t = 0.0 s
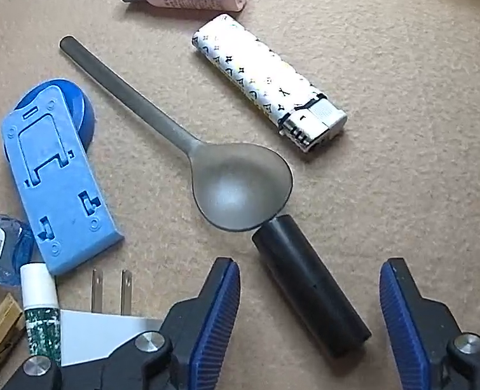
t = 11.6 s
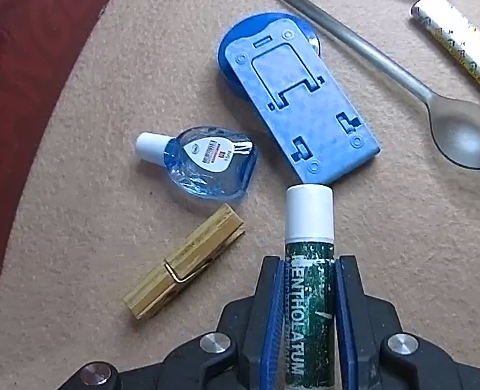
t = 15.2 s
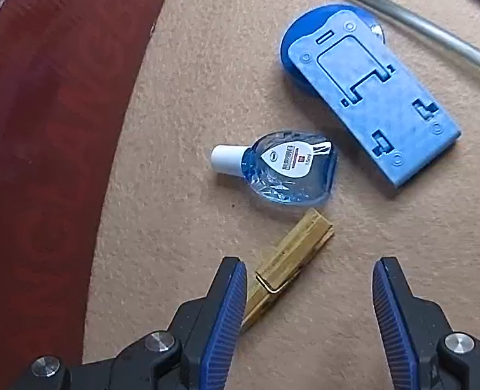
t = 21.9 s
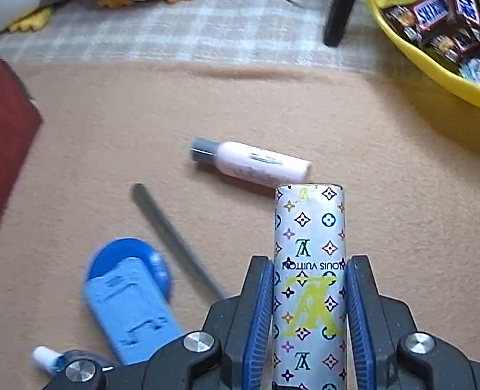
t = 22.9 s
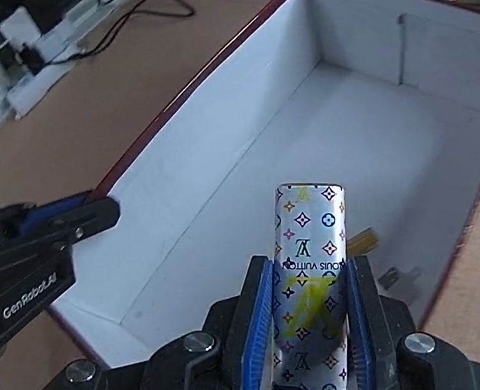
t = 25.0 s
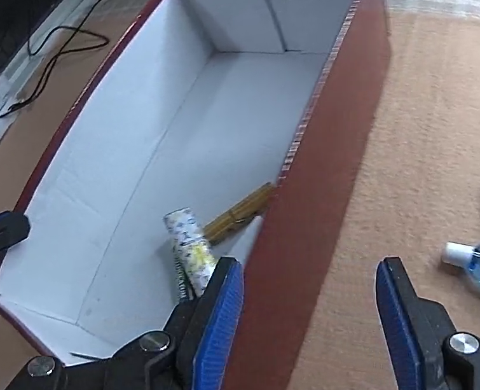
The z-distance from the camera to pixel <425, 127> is 10 inches.
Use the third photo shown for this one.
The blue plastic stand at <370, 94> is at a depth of 6 inches.
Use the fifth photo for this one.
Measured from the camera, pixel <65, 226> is 7 inches away.
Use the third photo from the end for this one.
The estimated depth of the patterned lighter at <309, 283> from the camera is 4 inches.
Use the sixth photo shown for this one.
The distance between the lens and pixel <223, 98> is 14 inches.
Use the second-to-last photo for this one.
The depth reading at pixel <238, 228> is 12 inches.
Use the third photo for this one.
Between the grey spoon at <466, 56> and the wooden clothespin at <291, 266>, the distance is 5 inches.
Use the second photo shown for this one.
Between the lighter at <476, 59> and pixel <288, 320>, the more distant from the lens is the lighter at <476, 59>.
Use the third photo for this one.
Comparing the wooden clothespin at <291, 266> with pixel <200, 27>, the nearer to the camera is the wooden clothespin at <291, 266>.
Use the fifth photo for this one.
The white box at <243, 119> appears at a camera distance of 12 inches.
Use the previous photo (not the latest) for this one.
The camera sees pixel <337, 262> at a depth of 4 inches.
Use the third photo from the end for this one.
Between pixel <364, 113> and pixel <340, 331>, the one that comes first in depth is pixel <340, 331>.
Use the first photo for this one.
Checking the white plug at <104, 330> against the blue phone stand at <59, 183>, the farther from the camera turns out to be the blue phone stand.
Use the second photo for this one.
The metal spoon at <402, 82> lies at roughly 7 inches from the camera.
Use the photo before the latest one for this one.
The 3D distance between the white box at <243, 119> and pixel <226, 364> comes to 10 inches.
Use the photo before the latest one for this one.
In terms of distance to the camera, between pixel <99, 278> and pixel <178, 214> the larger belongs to pixel <178, 214>.
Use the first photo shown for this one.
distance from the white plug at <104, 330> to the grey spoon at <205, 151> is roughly 3 inches
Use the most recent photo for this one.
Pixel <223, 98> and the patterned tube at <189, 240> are 6 inches apart.
